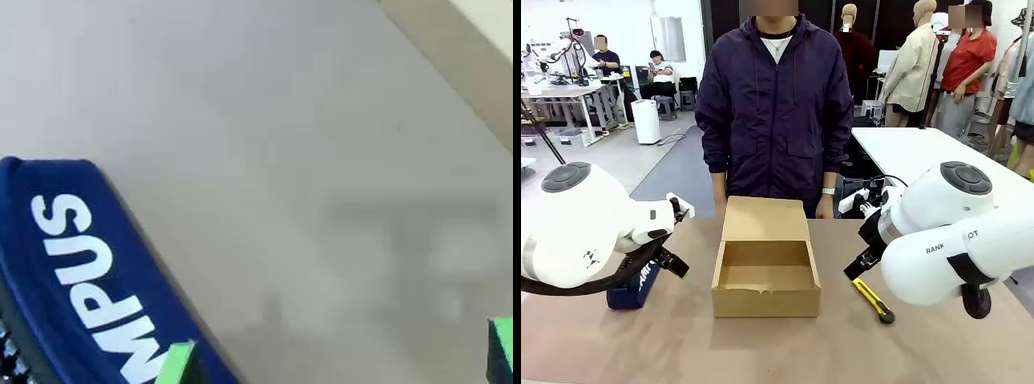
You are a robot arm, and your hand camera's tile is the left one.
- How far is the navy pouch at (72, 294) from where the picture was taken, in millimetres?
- 224 millimeters
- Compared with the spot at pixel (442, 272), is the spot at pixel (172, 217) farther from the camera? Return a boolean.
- True
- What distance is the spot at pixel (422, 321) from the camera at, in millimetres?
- 231 millimeters
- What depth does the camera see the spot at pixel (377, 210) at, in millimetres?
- 243 millimeters
